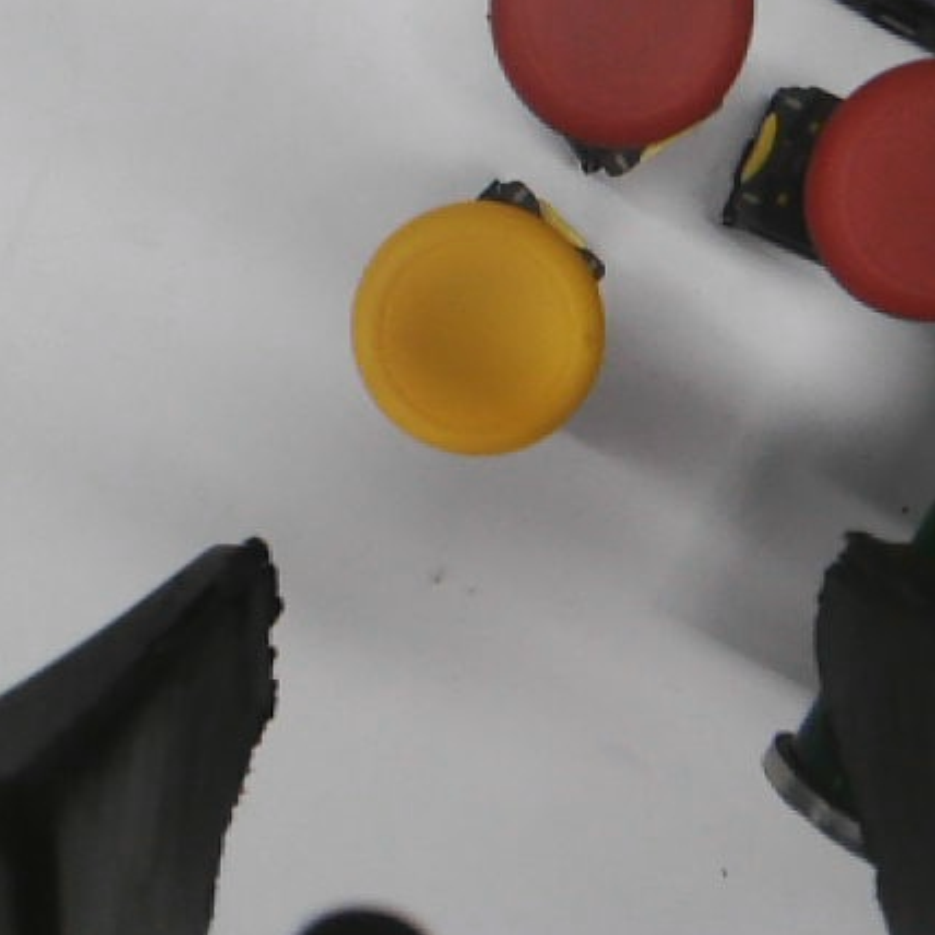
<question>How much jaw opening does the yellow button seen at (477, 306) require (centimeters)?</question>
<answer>3.8</answer>
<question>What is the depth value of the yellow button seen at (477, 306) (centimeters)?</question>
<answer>15.9</answer>
